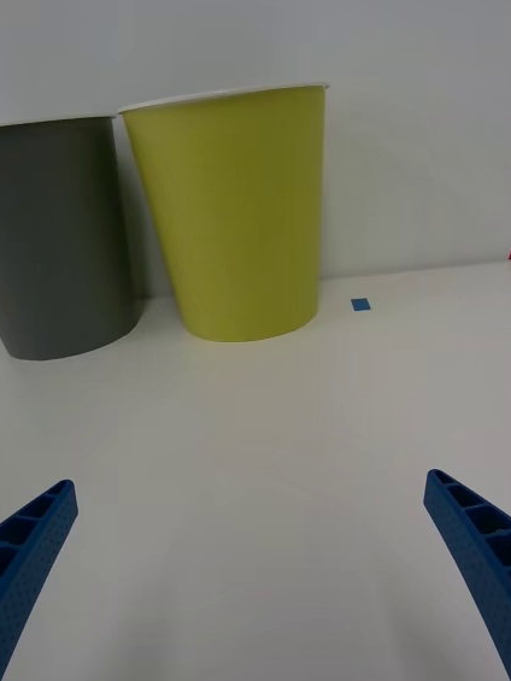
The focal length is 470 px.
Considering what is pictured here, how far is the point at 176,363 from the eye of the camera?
0.463m

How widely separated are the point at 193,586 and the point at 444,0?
610mm

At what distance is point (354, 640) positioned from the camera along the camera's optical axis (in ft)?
0.653

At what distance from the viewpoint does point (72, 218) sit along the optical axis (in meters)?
0.456

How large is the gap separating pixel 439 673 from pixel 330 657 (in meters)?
0.043

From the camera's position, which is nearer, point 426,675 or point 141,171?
point 426,675

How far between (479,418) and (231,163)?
0.922 feet

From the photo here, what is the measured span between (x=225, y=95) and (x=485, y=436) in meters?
0.318

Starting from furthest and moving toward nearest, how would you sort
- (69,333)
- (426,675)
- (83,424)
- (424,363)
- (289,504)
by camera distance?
1. (69,333)
2. (424,363)
3. (83,424)
4. (289,504)
5. (426,675)

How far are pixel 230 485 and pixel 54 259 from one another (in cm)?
29.7

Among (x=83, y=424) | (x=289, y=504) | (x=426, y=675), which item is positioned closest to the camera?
(x=426, y=675)

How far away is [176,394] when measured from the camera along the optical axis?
40.8cm

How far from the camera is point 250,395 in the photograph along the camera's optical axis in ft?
1.289

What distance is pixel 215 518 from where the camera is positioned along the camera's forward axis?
0.271 meters

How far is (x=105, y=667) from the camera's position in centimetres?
19.9

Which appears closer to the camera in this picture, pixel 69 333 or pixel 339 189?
pixel 69 333

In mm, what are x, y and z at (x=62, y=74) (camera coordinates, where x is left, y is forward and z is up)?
(220, 538, 303)

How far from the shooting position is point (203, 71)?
54.0cm

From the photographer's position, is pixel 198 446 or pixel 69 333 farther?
pixel 69 333

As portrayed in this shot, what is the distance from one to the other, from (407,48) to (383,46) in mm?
27

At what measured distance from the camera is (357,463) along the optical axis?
0.302 m

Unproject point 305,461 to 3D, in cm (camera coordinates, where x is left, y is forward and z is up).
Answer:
(-3.3, 31.0, -8.0)

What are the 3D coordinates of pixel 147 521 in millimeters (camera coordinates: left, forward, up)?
(64, 276, -107)
